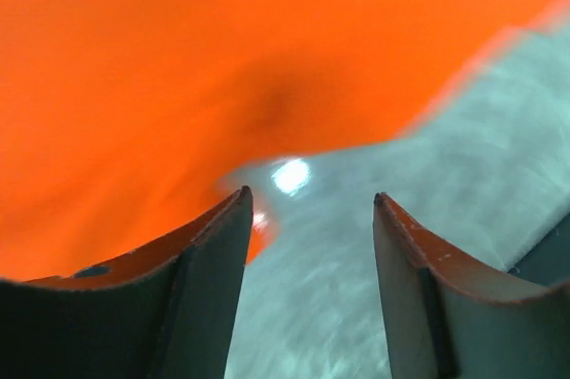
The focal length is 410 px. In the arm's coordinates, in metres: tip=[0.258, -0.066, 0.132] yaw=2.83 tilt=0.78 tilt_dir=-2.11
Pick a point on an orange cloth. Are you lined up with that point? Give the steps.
Orange cloth: pixel (183, 42)
Spot straight below the gripper: (279, 157)
Offset right in the picture ≈ -0.058 m
Offset up in the picture ≈ 0.072 m
Picture right, in the arm's axes = (cos(yaw), sin(yaw)) = (cos(2.83), sin(2.83)) = (-0.952, 0.307)
Picture up, in the arm's axes = (-sin(yaw), cos(yaw)) = (-0.307, -0.952)
Move = offset right · picture right + offset up · picture up = -0.058 · (-0.952, 0.307) + 0.072 · (-0.307, -0.952) = (0.033, -0.086) m
Target = tip + move = (0.258, -0.066) + (0.033, -0.086) = (0.291, -0.152) m
Length of the move = √(0.033² + (-0.086)²) = 0.092 m
Lined up (within 0.02 m)? 0.092 ≥ 0.02, so no
